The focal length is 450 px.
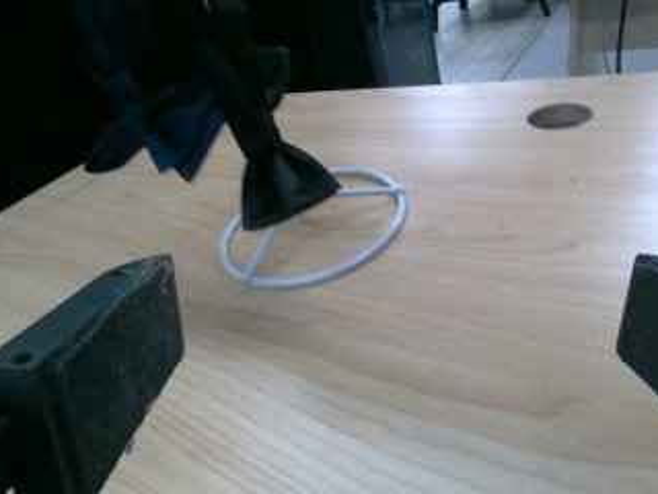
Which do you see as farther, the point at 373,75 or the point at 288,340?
the point at 373,75

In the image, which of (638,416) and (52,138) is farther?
(52,138)

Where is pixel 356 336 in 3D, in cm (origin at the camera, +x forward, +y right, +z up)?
(22.9, 1.5, -4.6)

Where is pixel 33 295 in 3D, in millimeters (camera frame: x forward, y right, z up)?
(360, -226, -37)

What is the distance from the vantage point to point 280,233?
328mm

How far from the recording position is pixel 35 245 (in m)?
0.434

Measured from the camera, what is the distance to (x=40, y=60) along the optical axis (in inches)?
42.41

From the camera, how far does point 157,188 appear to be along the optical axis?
461mm

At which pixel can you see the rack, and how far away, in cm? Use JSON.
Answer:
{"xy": [397, 217], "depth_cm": 29.3}

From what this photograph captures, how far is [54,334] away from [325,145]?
381 millimetres

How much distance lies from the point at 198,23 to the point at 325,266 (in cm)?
14.9

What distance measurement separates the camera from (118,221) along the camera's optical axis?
0.426m

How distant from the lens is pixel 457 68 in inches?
95.30

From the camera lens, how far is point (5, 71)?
3.343 ft

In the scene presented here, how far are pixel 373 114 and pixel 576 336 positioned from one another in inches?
12.87

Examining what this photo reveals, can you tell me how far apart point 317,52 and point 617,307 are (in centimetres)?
135.7

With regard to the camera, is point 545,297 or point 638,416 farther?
point 545,297

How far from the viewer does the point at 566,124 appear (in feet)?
1.102
